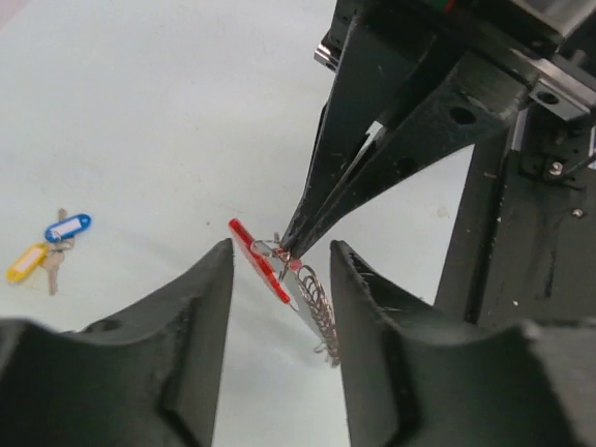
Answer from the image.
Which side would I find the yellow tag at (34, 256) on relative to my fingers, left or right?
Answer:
left
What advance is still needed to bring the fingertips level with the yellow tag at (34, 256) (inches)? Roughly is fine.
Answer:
6 in
